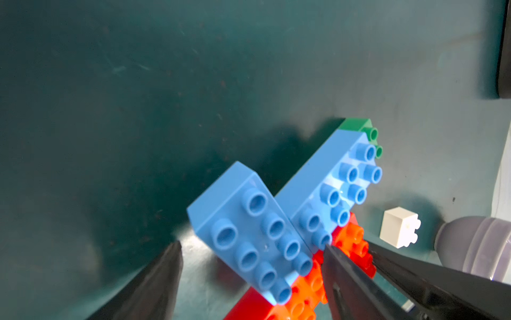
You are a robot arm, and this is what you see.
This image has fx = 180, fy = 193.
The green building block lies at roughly 13cm from the camera.
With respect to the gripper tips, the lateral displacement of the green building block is 7cm to the right.
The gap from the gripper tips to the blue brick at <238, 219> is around 3cm.
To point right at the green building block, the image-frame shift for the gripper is up.
